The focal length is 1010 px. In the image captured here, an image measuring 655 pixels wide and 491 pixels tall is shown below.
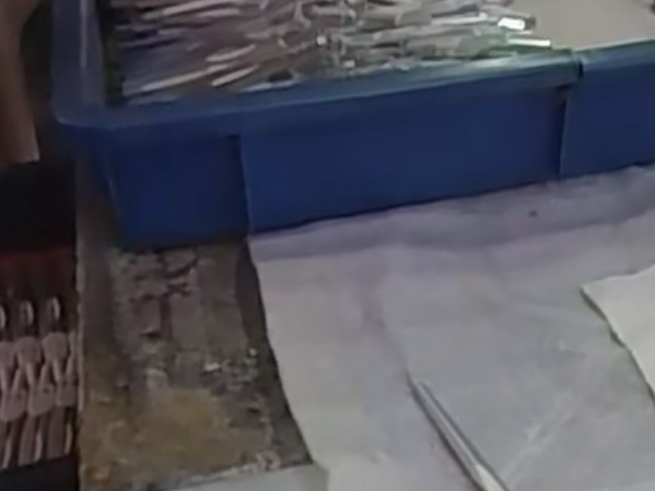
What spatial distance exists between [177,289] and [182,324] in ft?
0.081

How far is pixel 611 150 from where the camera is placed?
47.8 centimetres

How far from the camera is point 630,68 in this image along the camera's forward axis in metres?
0.438

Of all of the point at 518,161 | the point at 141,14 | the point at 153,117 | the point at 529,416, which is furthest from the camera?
the point at 141,14

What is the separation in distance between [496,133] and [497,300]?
3.27 inches

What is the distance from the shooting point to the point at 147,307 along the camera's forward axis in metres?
0.436

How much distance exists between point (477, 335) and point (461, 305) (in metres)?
0.016

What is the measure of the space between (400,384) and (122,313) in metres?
0.124

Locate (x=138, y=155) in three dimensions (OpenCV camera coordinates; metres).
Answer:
(-0.075, -0.037, 0.421)

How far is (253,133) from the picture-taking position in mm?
414

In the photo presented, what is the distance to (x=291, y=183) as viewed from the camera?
17.66 inches

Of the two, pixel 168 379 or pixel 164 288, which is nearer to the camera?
pixel 168 379

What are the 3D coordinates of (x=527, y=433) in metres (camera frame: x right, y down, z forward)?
(0.072, 0.067, 0.360)

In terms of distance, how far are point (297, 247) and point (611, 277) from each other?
135 millimetres

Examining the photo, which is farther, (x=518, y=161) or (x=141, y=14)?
(x=141, y=14)

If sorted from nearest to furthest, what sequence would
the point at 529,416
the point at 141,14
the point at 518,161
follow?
the point at 529,416 → the point at 518,161 → the point at 141,14

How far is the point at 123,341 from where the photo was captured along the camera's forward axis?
1.373 ft

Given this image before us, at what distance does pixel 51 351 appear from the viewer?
664 mm

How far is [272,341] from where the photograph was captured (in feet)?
1.314

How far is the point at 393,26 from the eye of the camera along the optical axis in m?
0.566

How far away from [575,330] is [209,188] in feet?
0.539

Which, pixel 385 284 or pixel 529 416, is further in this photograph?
pixel 385 284

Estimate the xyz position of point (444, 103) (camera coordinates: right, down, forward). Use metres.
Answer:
(0.050, -0.061, 0.429)
